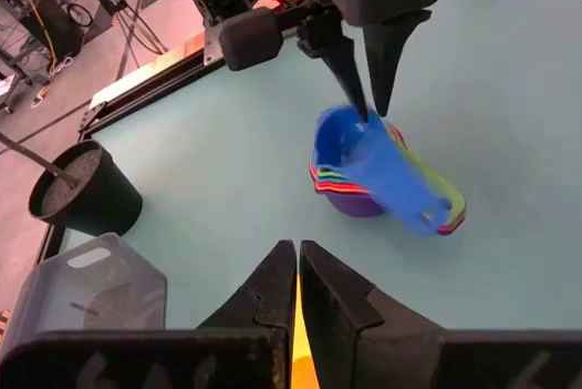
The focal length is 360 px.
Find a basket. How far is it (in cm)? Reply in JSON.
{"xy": [90, 284], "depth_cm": 42.6}
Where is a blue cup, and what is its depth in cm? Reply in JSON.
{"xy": [377, 156], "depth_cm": 27.5}
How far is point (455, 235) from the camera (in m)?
0.289
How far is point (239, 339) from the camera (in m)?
0.035
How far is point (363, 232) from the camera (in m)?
0.328
